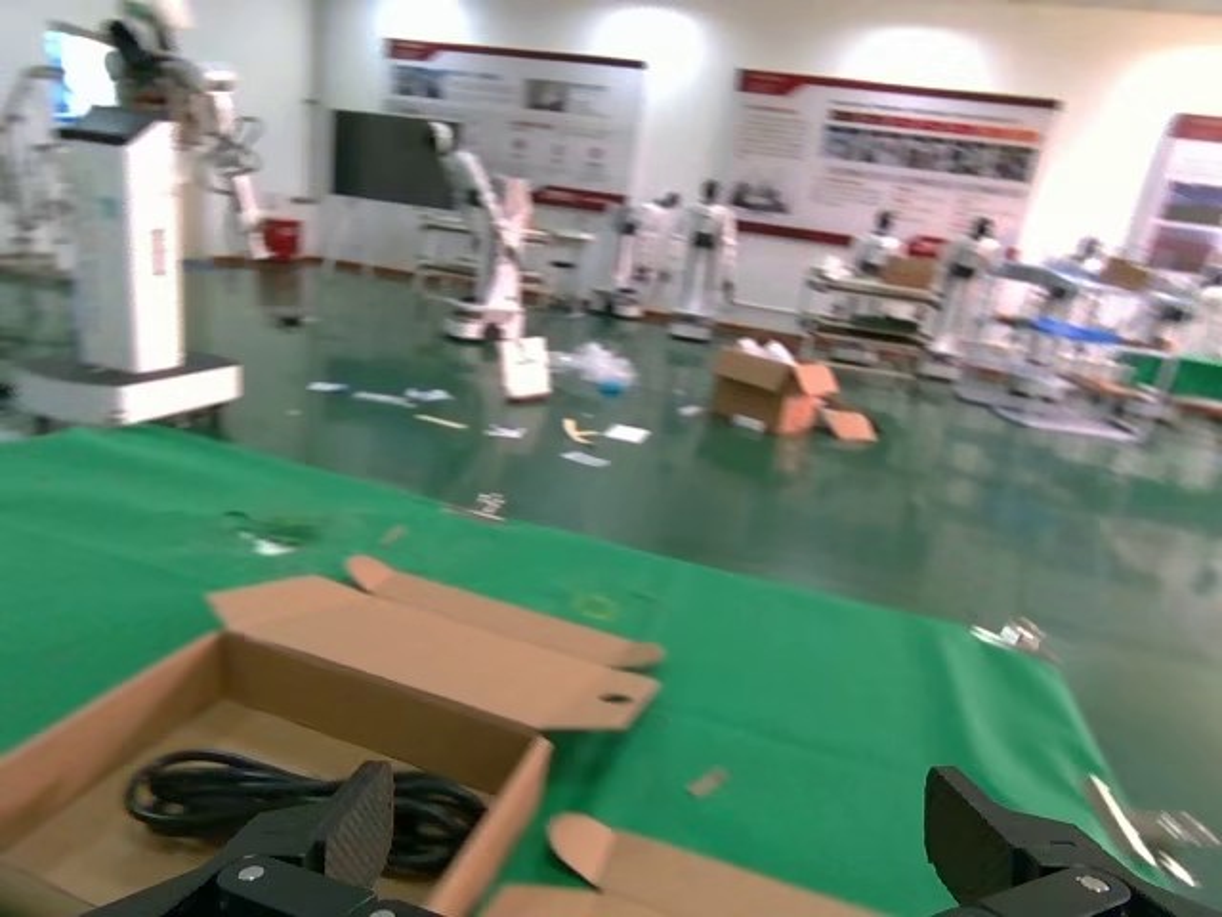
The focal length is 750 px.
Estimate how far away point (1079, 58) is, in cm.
556.5
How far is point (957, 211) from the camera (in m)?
6.00
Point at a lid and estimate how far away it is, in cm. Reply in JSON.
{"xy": [510, 679], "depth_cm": 53.5}
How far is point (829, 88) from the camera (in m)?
5.95
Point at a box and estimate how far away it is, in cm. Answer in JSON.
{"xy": [774, 392], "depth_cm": 427.1}
